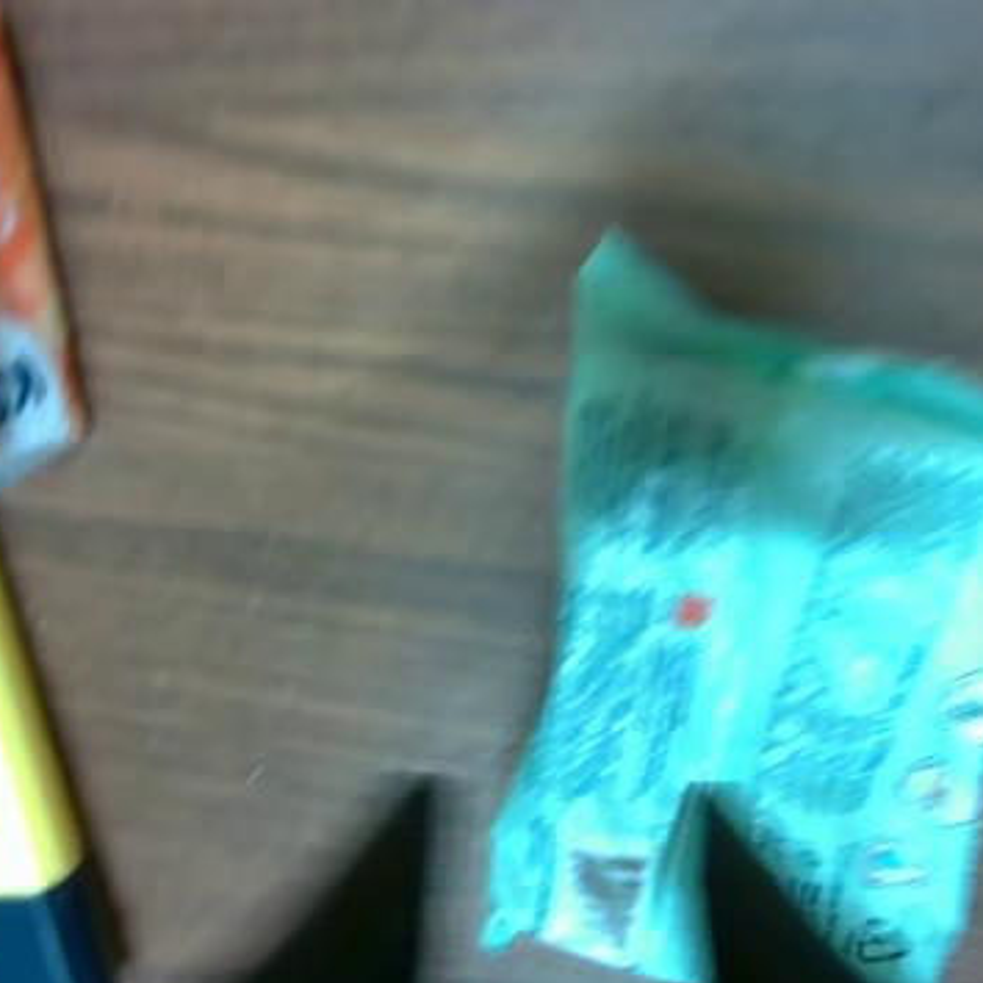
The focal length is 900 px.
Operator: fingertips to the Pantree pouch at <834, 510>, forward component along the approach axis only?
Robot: 4 centimetres.
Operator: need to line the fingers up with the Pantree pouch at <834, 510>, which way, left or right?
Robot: Right.
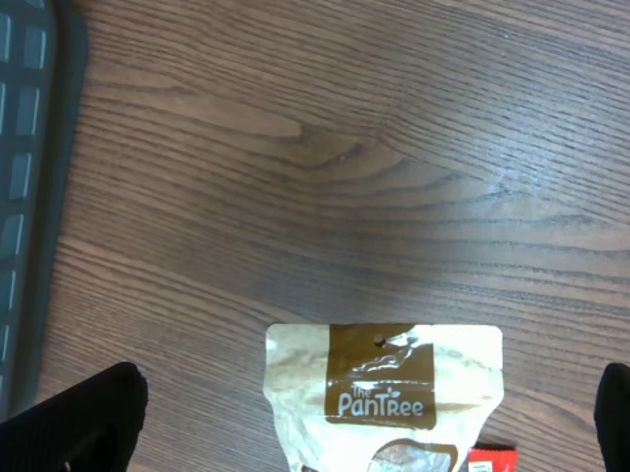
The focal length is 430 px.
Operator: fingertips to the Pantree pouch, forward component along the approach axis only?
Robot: 13 centimetres.
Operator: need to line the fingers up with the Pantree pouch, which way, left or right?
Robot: Right.
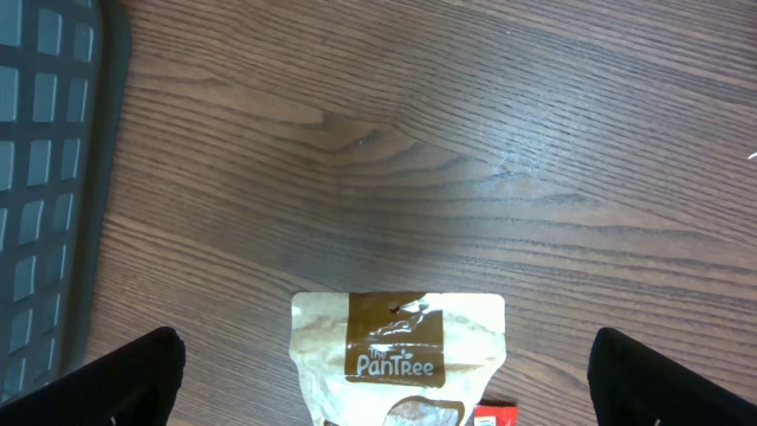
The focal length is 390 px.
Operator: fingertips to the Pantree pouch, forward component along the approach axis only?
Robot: 13 centimetres.
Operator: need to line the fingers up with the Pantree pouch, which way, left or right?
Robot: Right.
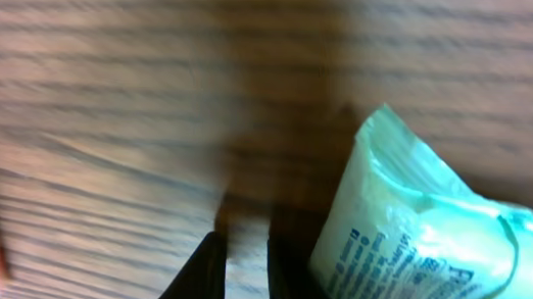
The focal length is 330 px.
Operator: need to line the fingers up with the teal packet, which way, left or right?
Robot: Right.
